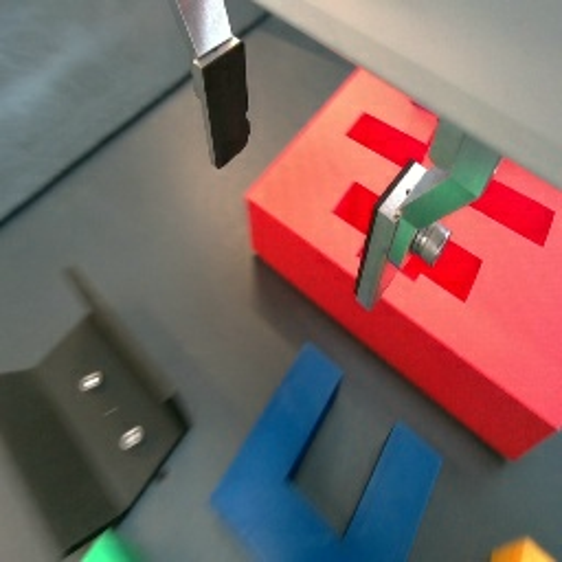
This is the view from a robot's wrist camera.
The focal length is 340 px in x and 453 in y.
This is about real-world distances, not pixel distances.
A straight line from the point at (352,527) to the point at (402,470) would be 3.9 centimetres long.
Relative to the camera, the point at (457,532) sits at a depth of 21.1 centimetres.
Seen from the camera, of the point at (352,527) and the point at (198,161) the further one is the point at (198,161).
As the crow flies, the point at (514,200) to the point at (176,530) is 31.0 centimetres.
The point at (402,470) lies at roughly 20.1 centimetres from the camera.
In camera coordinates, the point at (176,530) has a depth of 21.7 centimetres.
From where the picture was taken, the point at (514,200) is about 27.1 centimetres away.
